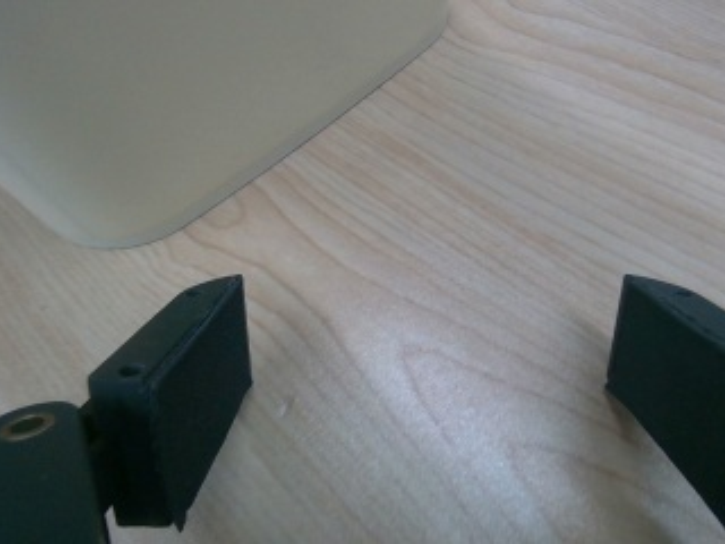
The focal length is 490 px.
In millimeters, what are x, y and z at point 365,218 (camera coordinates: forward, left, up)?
(123, -1, 13)

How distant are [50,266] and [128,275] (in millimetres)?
20

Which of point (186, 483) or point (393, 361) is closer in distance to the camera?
point (186, 483)

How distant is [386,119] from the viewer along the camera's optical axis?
0.458 ft

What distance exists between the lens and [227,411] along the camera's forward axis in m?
0.083

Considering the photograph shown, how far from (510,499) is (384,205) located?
7.2cm

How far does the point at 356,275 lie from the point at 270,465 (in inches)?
1.75

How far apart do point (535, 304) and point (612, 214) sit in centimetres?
3.4

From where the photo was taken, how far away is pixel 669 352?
0.070m

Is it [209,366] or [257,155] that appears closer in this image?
[209,366]

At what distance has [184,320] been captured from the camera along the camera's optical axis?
7.4 cm

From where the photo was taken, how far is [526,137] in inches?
5.25

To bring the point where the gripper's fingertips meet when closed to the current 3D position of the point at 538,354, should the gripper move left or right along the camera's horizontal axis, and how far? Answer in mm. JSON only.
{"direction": "right", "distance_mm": 23}

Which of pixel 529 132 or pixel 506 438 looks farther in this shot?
pixel 529 132

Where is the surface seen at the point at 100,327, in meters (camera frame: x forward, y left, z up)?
(0.113, 0.058, -0.012)

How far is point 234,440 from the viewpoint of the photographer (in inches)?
3.87

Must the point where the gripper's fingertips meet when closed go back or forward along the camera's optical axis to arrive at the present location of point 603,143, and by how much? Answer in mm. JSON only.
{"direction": "forward", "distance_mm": 19}

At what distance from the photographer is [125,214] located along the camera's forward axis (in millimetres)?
115

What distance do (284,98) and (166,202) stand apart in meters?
0.038

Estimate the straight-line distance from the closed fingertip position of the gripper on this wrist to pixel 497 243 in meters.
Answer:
0.023

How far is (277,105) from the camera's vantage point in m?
0.123

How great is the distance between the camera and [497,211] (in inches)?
4.79

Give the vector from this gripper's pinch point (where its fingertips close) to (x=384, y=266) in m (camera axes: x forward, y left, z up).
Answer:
(0.004, 0.010, 0.008)

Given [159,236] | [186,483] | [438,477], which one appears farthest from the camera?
[159,236]

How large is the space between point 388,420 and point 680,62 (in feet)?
0.459

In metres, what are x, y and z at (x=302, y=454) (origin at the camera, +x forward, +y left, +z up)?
(0.096, 0.011, -0.035)

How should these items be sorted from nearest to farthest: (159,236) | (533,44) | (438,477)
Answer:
1. (438,477)
2. (159,236)
3. (533,44)
